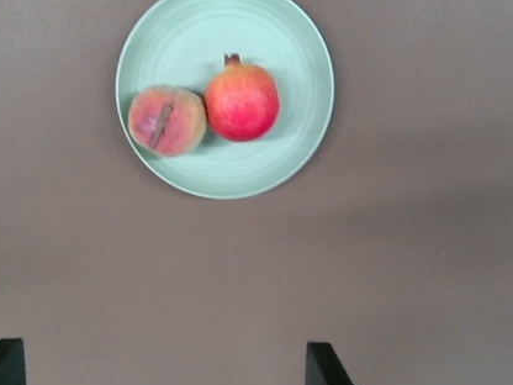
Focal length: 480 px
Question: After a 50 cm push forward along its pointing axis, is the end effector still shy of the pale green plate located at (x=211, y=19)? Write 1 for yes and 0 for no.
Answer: 0

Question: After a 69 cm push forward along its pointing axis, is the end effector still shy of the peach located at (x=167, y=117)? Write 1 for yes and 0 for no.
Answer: 0

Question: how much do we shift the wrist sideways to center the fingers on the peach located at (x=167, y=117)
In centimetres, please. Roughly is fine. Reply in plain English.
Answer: Roughly 2 cm to the left for the peach located at (x=167, y=117).

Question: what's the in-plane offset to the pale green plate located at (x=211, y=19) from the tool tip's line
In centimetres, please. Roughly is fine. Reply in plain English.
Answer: You'd go 2 cm to the right and 19 cm up.

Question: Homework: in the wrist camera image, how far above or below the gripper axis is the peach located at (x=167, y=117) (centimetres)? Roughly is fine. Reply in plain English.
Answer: Looks like 8 cm up.

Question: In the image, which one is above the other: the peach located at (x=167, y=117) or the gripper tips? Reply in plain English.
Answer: The peach located at (x=167, y=117) appears above the gripper tips in the image.

